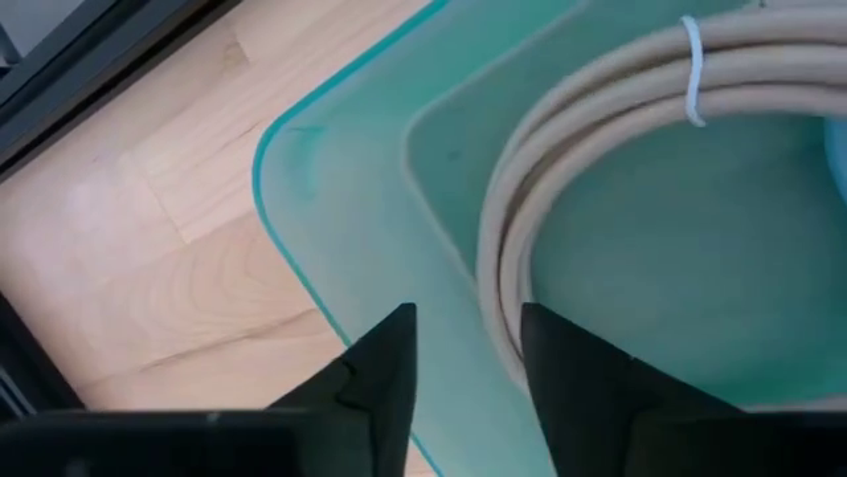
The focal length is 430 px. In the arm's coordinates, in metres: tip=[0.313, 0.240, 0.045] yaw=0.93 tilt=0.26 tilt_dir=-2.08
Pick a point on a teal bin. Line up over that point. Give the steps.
Teal bin: at (690, 260)
Spot straight below the gripper: (477, 285)
Offset right in the picture ≈ 0.058 m
Offset up in the picture ≈ 0.009 m
Picture right, in the arm's axes = (cos(yaw), sin(yaw)) = (cos(0.93), sin(0.93)) = (0.598, 0.802)
Picture up, in the arm's axes = (-sin(yaw), cos(yaw)) = (-0.802, 0.598)
Move = offset right × picture right + offset up × picture up = 0.058 × (0.598, 0.802) + 0.009 × (-0.802, 0.598) = (0.027, 0.052) m
Target = tip + move = (0.313, 0.240) + (0.027, 0.052) = (0.340, 0.292) m
Distance to move = √(0.027² + 0.052²) = 0.059 m
Lined up before moving (within 0.02 m)? 0.059 ≥ 0.02, so no
